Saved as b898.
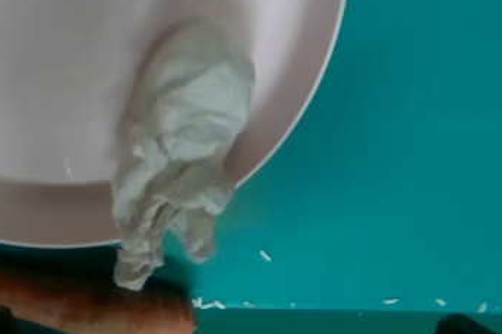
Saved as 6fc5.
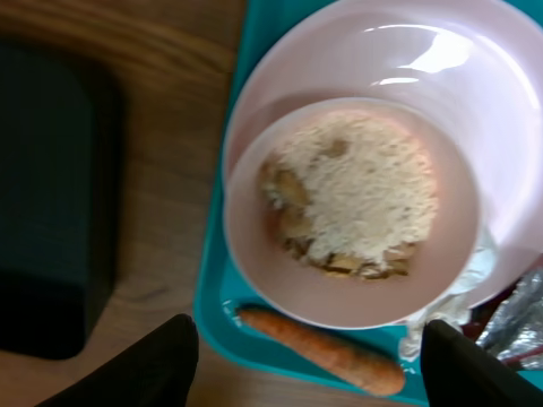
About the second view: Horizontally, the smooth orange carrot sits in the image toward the right.
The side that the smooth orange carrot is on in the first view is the left.
